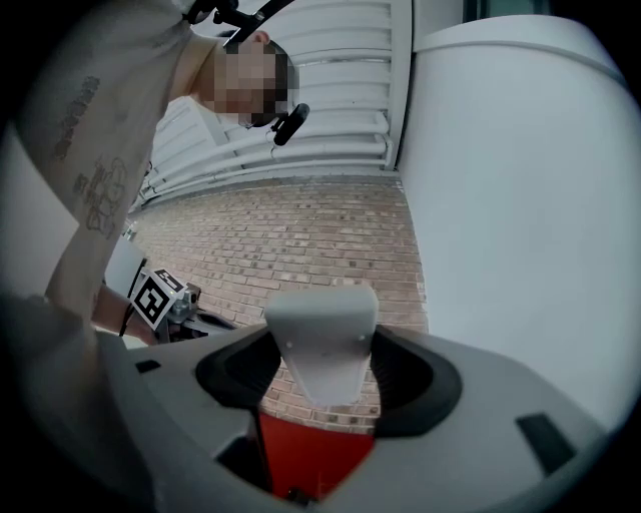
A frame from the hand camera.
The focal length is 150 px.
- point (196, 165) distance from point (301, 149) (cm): 141.5
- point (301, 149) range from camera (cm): 112.7
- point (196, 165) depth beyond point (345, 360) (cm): 127.2
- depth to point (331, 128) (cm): 94.3
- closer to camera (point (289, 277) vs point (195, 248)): point (289, 277)
